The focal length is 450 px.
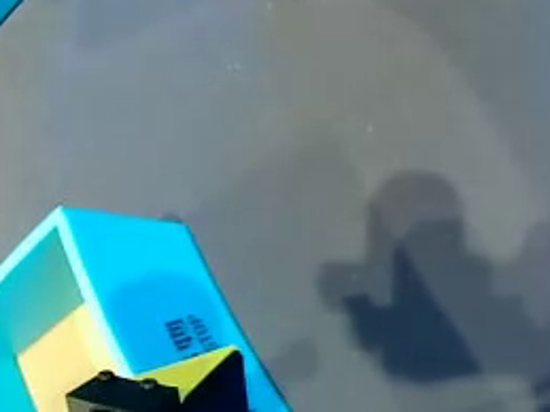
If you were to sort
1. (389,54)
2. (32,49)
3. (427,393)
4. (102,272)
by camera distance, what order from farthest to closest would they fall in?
(32,49) → (389,54) → (427,393) → (102,272)

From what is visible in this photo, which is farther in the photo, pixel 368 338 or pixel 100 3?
pixel 100 3

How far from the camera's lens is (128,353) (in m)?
0.23

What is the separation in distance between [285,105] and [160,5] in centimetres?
18.5

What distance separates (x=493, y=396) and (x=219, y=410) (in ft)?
0.85

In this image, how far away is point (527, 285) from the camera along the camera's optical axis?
0.28 meters

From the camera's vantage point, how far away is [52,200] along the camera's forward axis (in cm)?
43.5

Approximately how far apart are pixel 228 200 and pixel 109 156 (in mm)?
139

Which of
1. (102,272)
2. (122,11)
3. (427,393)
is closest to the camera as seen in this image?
(102,272)

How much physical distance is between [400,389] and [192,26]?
35.7 centimetres

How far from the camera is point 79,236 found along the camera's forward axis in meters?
0.24

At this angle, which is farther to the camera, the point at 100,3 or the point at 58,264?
the point at 100,3

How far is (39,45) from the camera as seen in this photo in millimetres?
476

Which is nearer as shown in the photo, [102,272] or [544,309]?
[102,272]

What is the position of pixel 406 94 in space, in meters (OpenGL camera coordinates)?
(0.097, 0.085, -0.322)

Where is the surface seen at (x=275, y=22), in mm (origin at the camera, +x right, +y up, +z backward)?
(-6, 156, -366)

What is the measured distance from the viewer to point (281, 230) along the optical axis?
0.34 metres

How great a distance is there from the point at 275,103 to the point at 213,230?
0.11 meters

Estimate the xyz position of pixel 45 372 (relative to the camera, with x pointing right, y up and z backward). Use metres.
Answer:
(-0.260, -0.174, -0.417)

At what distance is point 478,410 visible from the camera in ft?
0.93

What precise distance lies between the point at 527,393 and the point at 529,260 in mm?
103

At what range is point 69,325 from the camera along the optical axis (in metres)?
0.41

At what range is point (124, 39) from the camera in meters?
0.42
